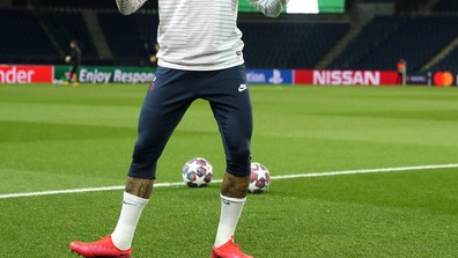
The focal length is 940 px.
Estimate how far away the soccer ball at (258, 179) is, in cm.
923.4
